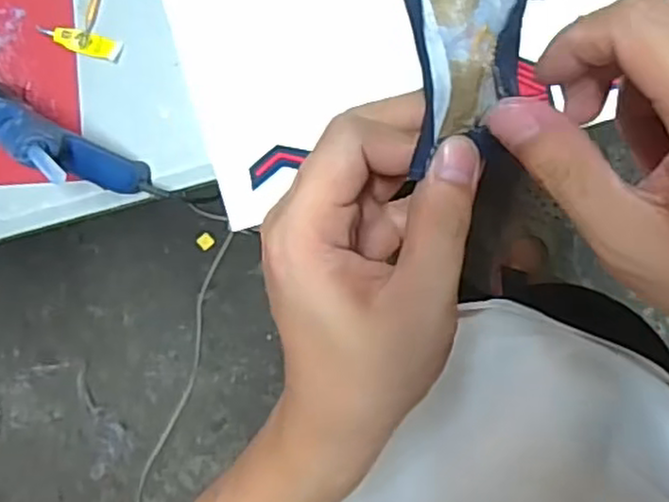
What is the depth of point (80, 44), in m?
0.657
